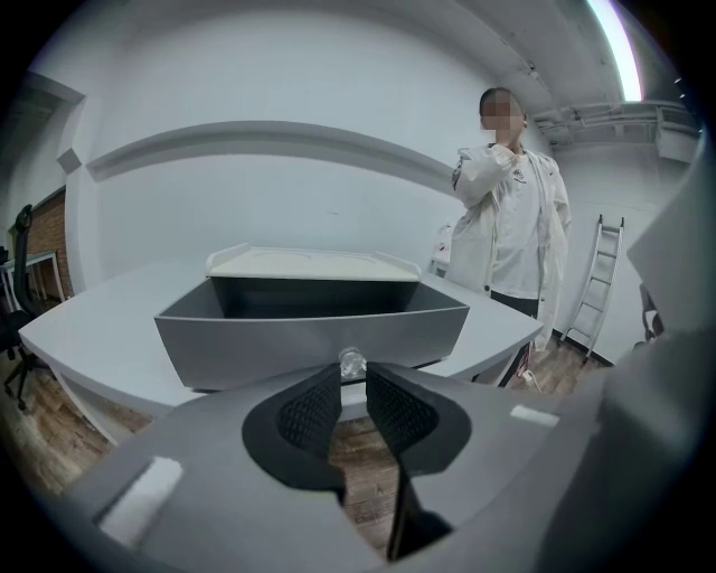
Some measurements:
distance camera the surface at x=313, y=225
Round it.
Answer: Around 1.06 meters.
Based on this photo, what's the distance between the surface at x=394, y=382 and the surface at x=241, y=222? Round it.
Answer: That's roughly 1.22 meters.
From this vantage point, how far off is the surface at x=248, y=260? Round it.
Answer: Estimated at 0.18 meters.
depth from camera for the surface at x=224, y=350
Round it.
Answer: About 0.10 meters.
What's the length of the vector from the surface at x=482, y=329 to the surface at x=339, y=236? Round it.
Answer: Just about 1.05 meters.
